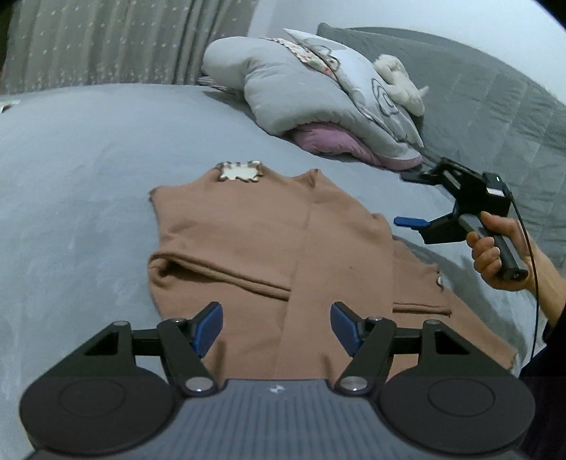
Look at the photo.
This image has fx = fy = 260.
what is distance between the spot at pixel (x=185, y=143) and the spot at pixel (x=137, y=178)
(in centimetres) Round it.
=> It's about 19cm.
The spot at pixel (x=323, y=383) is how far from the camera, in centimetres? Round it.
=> The camera is 6cm from the spot at pixel (x=323, y=383).
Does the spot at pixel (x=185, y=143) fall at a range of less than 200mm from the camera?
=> No.
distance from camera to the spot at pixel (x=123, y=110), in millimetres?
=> Roughly 609mm.
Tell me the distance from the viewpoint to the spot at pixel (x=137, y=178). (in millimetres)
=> The spot at pixel (x=137, y=178) sits about 342mm away.
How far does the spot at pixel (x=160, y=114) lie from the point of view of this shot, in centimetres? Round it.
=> 64cm.
